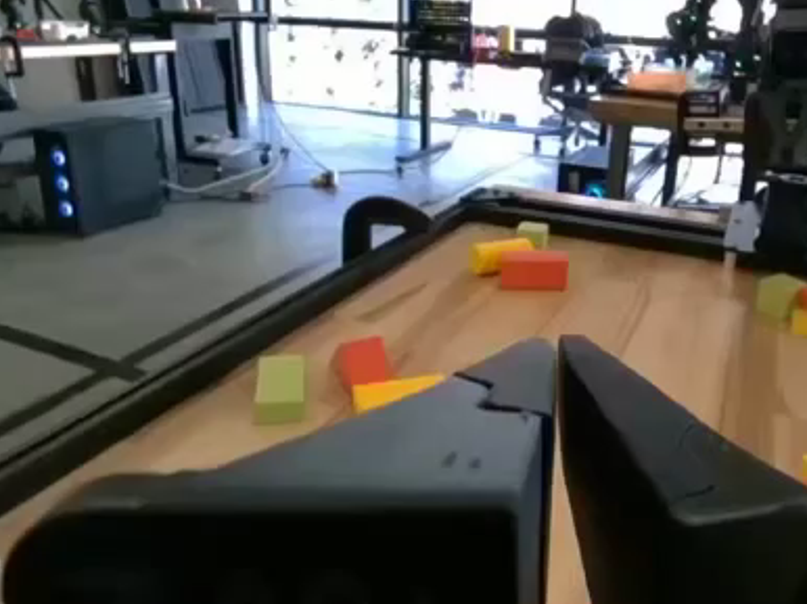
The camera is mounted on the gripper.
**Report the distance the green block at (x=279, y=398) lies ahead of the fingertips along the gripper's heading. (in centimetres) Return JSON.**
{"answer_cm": 26.7}

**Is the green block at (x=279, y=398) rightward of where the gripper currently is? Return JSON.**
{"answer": false}

